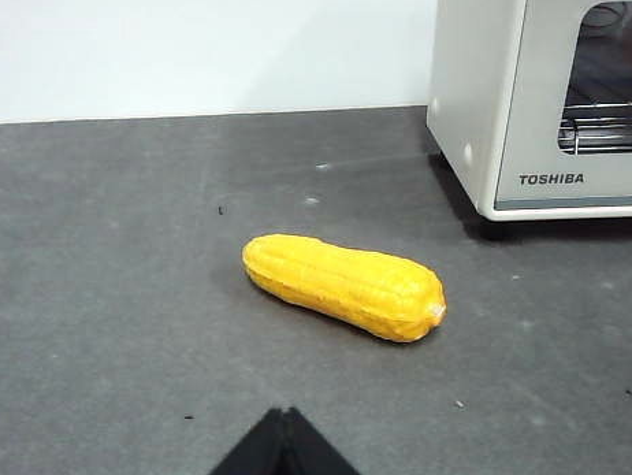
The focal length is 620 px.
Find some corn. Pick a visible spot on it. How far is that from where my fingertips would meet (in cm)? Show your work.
Where the fingertips would meet: at (287, 452), depth ≈ 12.3 cm
Corn: at (344, 285), depth ≈ 34.3 cm
Ahead = object depth - fingertip depth = 34.3 - 12.3 = 22.0 cm
Right of the fingertips ≈ 3.3 cm
Down from the fingertips ≈ -4.0 cm
Straight-line distance = sqrt(ahead^2 + right^2 + down^2) = sqrt(22.0^2 + 3.3^2 + (-4.0)^2) = 22.6 cm
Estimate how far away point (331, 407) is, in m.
0.309
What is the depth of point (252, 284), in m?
0.413
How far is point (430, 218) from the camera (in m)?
0.485
